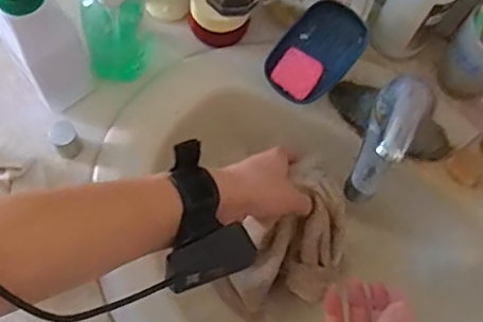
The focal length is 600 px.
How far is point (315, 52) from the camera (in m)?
0.637
